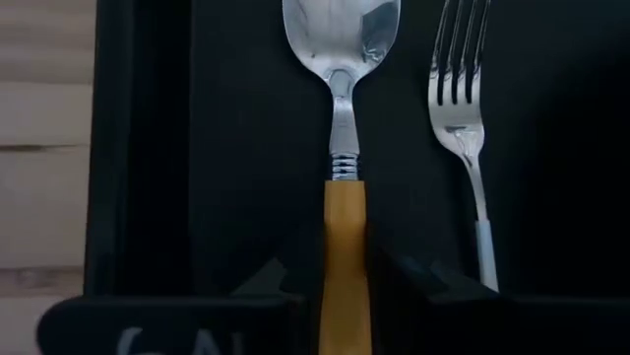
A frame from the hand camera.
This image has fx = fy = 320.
Tell me the distance between the fork at (460, 108) and the bowl at (339, 29). I need it in centimeters. Leave out the unit.
=> 5.3
From the camera, how far is the fork at (460, 108) (centimeters)? Leave out the unit.
=> 11.8
What's farther from the viewpoint: the point at (88, 22) or the point at (532, 97)?
=> point at (532, 97)
Need depth of the bowl at (339, 29) from the camera. I need it in centimeters. Leave out the unit.
=> 11.2
At what distance from the camera does the orange-handled spoon at (339, 117) appear (centimeters)? Leave out the unit.
=> 10.8
